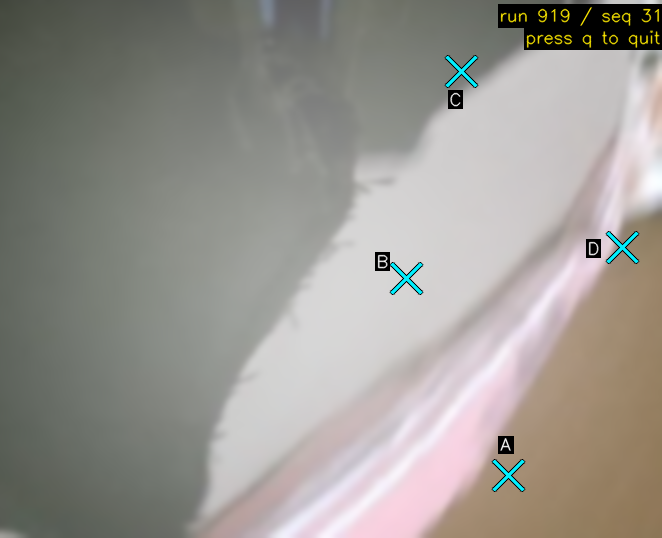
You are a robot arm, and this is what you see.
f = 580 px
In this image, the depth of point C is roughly 0.375 m.
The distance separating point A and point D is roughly 0.650 m.
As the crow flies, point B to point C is 0.181 m.
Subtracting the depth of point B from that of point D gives 0.622 m.
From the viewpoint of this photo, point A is 0.670 m away.
